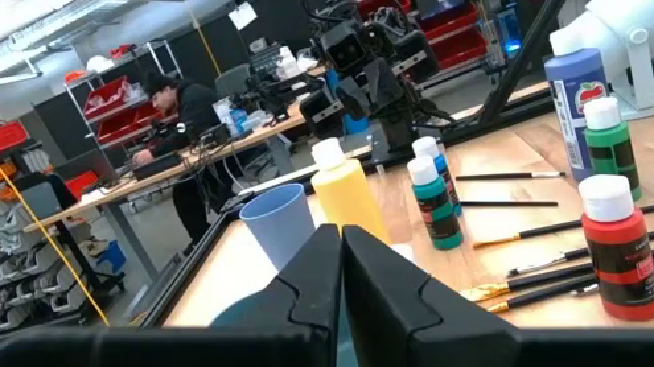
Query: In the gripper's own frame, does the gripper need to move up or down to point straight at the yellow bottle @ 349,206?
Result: In the tool frame, pointing straight at the yellow bottle @ 349,206 requires the gripper to move down.
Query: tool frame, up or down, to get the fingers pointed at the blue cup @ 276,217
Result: In gripper coordinates, pointing straight at the blue cup @ 276,217 requires the gripper to move down.
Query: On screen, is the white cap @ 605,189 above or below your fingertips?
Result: In the image, the white cap @ 605,189 is above the fingertips.
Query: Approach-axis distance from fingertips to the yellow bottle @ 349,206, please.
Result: About 26.4 centimetres.
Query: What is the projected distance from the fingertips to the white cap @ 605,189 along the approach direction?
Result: Roughly 15.4 centimetres ahead of the tips.
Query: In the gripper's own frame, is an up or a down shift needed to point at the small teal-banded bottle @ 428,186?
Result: In the gripper's frame, the vertical direction toward the small teal-banded bottle @ 428,186 is down.
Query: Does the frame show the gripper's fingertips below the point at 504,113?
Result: Yes.
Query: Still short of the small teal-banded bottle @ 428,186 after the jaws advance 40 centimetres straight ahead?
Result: No
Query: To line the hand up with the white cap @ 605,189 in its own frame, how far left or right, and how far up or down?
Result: The alignment correction needed for the white cap @ 605,189 in the gripper's frame is 18.2 centimetres to the right and 4.6 centimetres down.
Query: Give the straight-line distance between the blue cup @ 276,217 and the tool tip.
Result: 35.9 centimetres, roughly.
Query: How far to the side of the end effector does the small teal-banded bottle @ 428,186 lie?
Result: For the small teal-banded bottle @ 428,186: 11.8 centimetres to the right.
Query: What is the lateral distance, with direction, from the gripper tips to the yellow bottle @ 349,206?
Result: Probably 3.2 centimetres to the right.
